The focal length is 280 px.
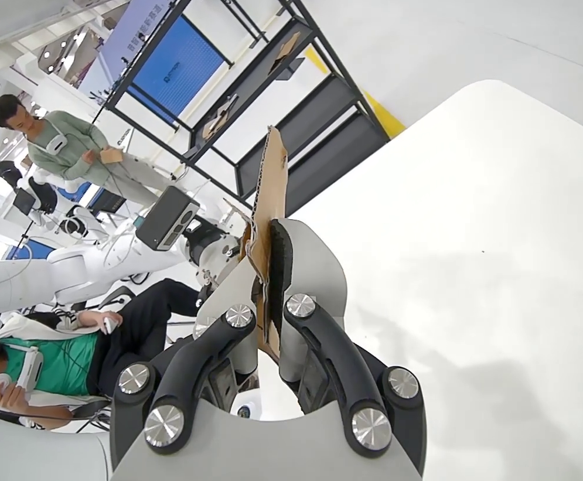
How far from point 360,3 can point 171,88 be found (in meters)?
2.333

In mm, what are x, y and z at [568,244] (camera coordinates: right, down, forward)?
(312, 5, 302)

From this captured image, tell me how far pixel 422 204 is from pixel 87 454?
23.74 inches

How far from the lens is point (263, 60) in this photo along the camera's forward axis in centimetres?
118.5

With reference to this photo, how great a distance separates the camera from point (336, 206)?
1.875 feet

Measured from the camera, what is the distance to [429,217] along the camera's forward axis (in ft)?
1.402

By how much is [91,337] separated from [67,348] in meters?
0.084

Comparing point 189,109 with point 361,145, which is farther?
point 189,109

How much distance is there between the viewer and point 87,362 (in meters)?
1.023

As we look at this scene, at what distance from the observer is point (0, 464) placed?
11.03 inches

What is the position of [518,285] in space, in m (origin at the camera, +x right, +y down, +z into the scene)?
(0.263, 0.053, 0.320)

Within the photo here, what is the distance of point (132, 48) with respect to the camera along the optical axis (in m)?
3.679

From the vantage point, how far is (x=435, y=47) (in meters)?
1.496

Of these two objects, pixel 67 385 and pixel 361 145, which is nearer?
pixel 67 385

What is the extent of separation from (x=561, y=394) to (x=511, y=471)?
0.089 m

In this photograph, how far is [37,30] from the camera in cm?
375.9

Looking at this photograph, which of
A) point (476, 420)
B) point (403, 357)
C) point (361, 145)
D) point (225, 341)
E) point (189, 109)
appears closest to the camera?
point (225, 341)

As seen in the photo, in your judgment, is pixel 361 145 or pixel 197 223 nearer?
pixel 197 223

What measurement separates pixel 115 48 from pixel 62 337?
4.431 metres

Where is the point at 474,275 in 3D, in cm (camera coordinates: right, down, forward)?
(23.1, 4.5, 35.6)

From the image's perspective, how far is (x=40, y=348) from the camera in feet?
3.236

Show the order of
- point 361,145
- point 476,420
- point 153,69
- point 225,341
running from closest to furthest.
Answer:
point 225,341, point 476,420, point 361,145, point 153,69

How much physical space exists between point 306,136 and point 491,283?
1037mm
